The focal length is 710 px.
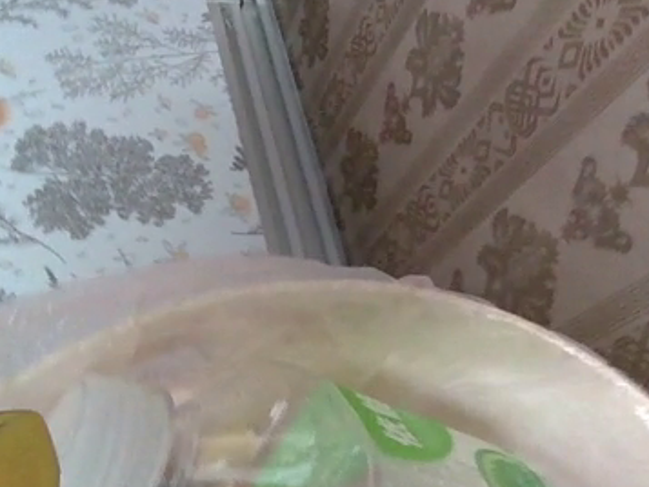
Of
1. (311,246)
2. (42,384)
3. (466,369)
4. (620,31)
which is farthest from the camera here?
(311,246)

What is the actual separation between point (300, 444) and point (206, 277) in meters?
0.046

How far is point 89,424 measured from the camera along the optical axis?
160 mm

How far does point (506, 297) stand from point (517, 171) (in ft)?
0.237

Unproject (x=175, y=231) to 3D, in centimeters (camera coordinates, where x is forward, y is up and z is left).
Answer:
(50.1, 0.9, 10.1)

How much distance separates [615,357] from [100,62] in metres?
0.417

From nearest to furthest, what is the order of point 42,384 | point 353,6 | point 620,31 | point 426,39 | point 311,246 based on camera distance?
point 42,384 < point 620,31 < point 426,39 < point 353,6 < point 311,246

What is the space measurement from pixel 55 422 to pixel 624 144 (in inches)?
9.59

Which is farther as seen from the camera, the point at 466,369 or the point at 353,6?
the point at 353,6

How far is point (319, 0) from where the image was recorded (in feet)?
1.902

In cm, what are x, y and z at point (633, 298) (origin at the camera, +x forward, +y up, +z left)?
(30.3, -2.5, -13.5)

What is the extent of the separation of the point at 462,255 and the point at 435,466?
0.253 meters

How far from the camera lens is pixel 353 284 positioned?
0.186 metres

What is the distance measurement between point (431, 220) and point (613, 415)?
0.259 m

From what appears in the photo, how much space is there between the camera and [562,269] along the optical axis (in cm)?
34.4

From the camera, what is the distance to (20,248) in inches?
18.32

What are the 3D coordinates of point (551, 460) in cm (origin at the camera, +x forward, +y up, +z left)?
(22.9, -6.9, -7.3)

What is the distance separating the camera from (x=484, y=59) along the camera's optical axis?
0.379 m

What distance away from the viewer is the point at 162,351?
17.1cm

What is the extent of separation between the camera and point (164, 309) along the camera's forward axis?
16.6 cm

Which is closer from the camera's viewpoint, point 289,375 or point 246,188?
point 289,375

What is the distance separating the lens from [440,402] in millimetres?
223

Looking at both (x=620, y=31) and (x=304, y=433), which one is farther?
(x=620, y=31)
